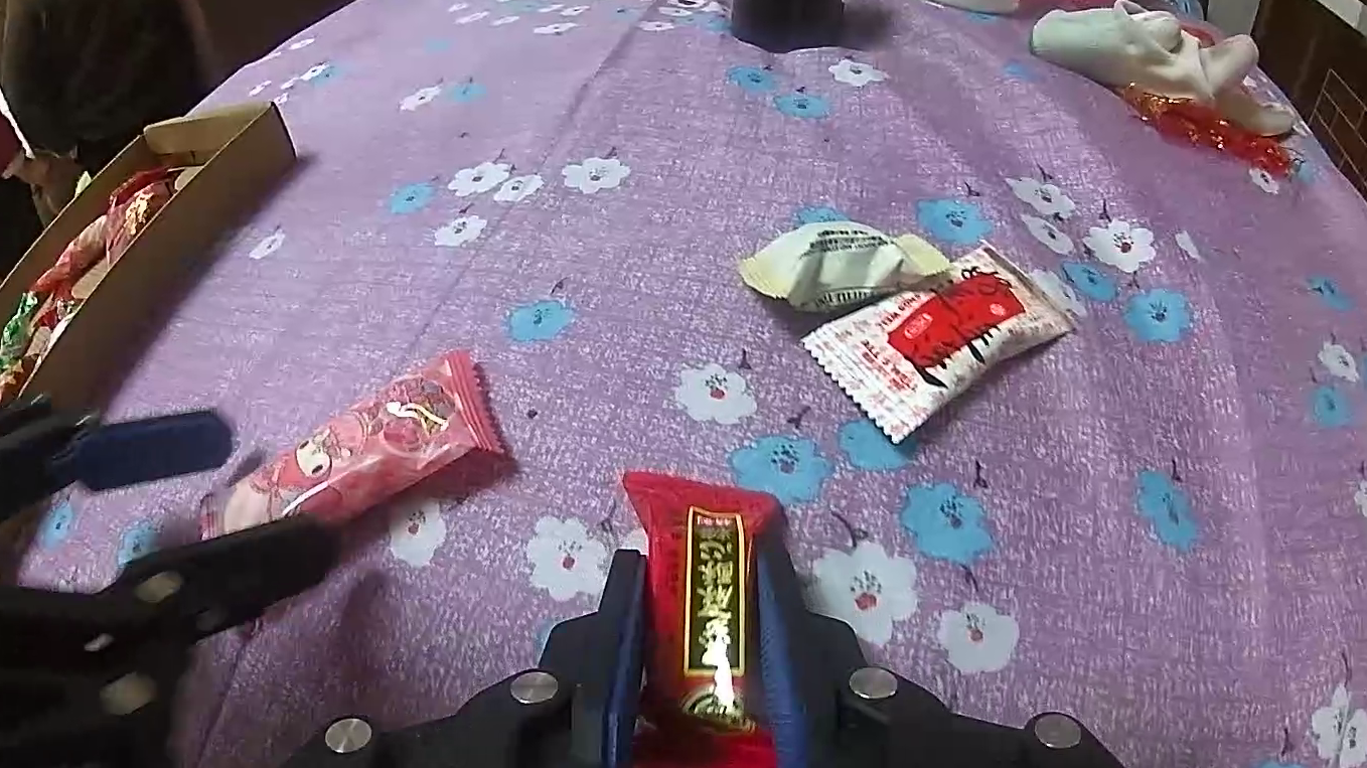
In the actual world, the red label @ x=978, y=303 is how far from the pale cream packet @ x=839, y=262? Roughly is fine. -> 40 millimeters
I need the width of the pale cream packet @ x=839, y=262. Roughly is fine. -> 24 millimeters
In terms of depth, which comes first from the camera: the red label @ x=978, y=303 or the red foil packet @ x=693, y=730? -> the red foil packet
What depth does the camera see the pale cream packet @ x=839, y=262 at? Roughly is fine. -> 157 millimeters
